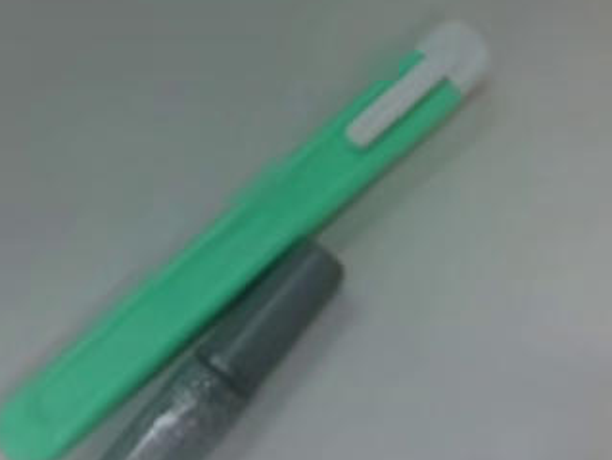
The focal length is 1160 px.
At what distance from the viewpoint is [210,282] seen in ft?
0.758

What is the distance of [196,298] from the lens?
0.755ft

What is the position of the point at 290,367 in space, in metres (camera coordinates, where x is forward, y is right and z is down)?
(0.235, -0.003, 0.028)

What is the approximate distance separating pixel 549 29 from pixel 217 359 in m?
0.105

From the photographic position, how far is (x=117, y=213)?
244 mm

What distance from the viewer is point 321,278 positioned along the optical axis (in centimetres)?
23.3

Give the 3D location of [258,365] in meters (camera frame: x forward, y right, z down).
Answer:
(0.226, -0.009, 0.026)

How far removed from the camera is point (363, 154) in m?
0.240

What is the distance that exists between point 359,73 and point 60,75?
0.216 feet

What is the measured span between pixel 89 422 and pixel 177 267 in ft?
0.113

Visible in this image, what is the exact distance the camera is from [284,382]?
234 millimetres

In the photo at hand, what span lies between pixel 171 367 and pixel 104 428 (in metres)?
0.017

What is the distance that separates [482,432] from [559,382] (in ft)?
0.061

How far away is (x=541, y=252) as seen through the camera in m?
0.243

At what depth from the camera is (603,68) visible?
255 millimetres

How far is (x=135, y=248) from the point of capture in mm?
242

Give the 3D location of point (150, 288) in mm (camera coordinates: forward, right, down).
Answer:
(232, -31, 12)
